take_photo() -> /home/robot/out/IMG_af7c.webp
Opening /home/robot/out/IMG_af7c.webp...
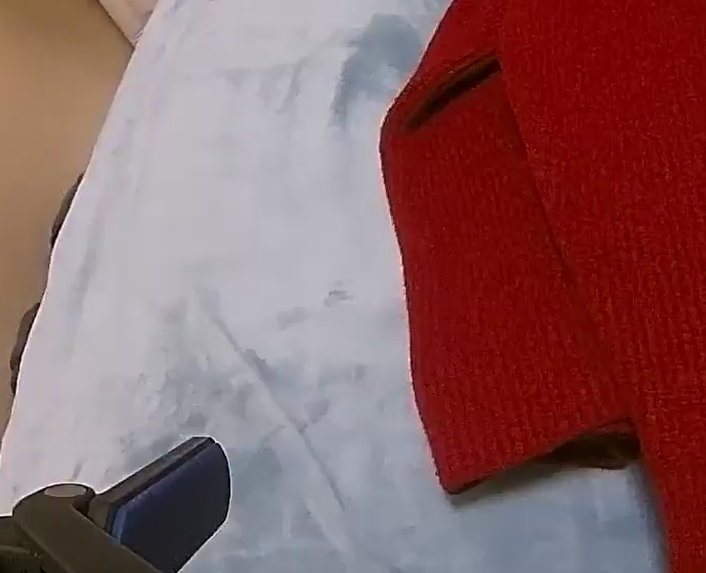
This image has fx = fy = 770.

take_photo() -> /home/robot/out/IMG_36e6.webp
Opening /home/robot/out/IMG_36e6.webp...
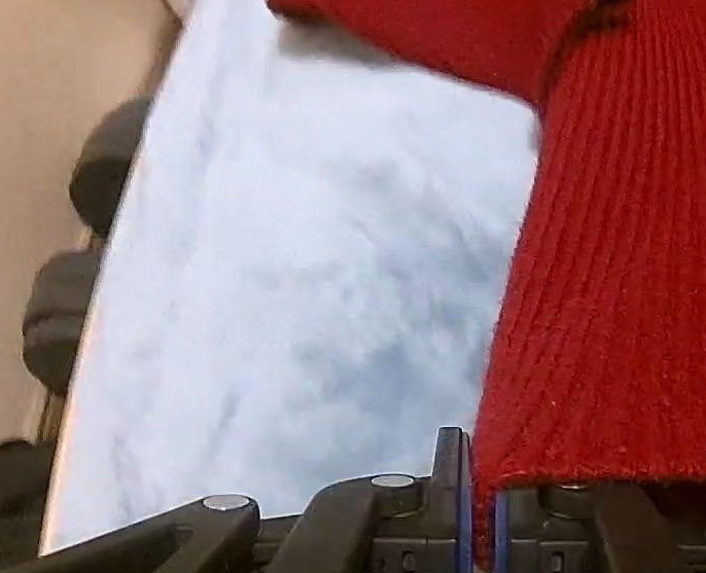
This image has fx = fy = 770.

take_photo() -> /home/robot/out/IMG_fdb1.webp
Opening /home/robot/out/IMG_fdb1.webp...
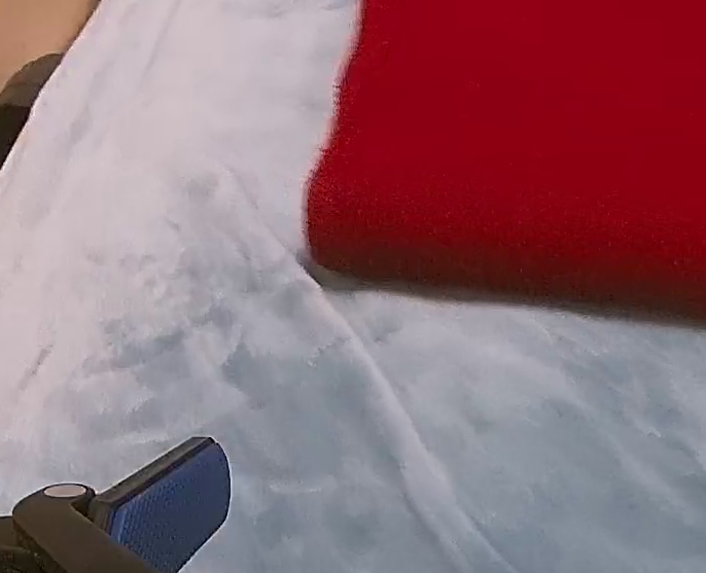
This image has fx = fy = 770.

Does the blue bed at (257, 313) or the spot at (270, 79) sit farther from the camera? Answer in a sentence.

For the blue bed at (257, 313) versus the spot at (270, 79), the deeper object is the spot at (270, 79).

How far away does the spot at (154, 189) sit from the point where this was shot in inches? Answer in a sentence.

The spot at (154, 189) has a depth from the camera of 15.7 inches.

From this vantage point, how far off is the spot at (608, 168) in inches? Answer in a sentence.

Looking through the camera, the spot at (608, 168) is about 12.6 inches away.

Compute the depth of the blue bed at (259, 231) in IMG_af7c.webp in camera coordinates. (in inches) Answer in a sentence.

The blue bed at (259, 231) in IMG_af7c.webp appears at a camera distance of 22.2 inches.

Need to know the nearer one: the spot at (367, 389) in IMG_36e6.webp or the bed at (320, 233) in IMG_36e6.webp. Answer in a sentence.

Of the spot at (367, 389) in IMG_36e6.webp and the bed at (320, 233) in IMG_36e6.webp, the one in front from the camera's view is the spot at (367, 389) in IMG_36e6.webp.

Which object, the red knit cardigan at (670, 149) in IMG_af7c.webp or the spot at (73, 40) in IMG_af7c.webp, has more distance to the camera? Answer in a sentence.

Comparing the spot at (73, 40) in IMG_af7c.webp and the red knit cardigan at (670, 149) in IMG_af7c.webp, the more distant object is the spot at (73, 40) in IMG_af7c.webp.

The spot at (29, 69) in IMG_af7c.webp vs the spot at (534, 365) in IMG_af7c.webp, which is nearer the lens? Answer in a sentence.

Looking at the spot at (29, 69) in IMG_af7c.webp and the spot at (534, 365) in IMG_af7c.webp, the camera sits closer to the spot at (534, 365) in IMG_af7c.webp.

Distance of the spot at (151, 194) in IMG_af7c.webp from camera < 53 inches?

yes

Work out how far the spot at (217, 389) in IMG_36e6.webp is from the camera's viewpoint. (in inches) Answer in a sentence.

The estimated depth of the spot at (217, 389) in IMG_36e6.webp from the camera is 13.1 inches.

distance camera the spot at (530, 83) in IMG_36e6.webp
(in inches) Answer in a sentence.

The distance from the camera to the spot at (530, 83) in IMG_36e6.webp is 14.0 inches.

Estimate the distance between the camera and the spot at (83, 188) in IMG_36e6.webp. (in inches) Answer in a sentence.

From where the picture was taken, the spot at (83, 188) in IMG_36e6.webp is about 39.4 inches away.

